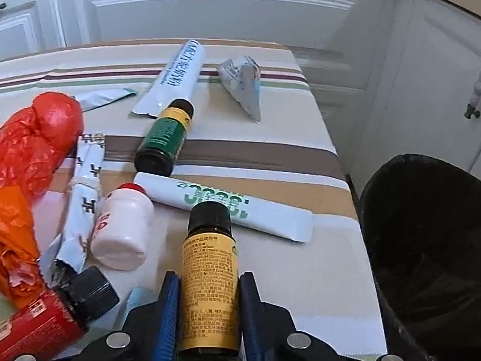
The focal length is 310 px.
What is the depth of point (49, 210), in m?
0.167
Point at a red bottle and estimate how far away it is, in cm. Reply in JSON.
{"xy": [33, 332], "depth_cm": 9.6}
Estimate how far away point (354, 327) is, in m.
0.118
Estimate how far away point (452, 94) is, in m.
0.419
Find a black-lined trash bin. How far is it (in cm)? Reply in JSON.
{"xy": [411, 168], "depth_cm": 30.7}
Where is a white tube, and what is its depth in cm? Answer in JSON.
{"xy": [235, 208], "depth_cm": 15.4}
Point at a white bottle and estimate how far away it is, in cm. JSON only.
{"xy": [122, 228], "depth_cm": 12.8}
